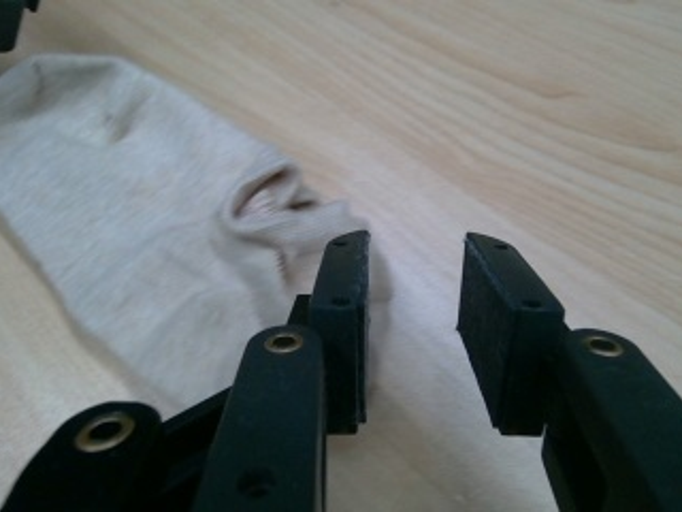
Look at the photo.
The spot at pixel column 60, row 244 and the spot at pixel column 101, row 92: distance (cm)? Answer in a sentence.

The spot at pixel column 60, row 244 and the spot at pixel column 101, row 92 are 6.5 centimetres apart.

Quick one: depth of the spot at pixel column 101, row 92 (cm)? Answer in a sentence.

From the lens, the spot at pixel column 101, row 92 is about 19.0 centimetres away.

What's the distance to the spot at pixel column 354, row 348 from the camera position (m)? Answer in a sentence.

Measured from the camera, the spot at pixel column 354, row 348 is 0.076 metres away.

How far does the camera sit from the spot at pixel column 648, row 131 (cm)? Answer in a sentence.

Looking through the camera, the spot at pixel column 648, row 131 is about 19.0 centimetres away.

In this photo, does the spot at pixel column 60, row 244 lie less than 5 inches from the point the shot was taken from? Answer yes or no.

no

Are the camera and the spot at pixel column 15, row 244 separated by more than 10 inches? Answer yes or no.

no

